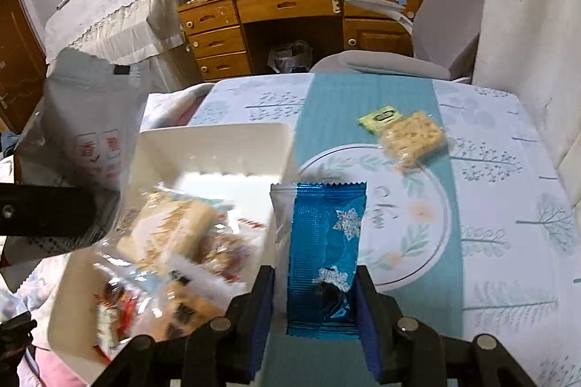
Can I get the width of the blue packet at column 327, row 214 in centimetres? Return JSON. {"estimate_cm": 2.9}
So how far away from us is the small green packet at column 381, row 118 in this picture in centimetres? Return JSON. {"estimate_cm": 37.7}
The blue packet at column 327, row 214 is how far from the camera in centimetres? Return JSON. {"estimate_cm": 11.6}
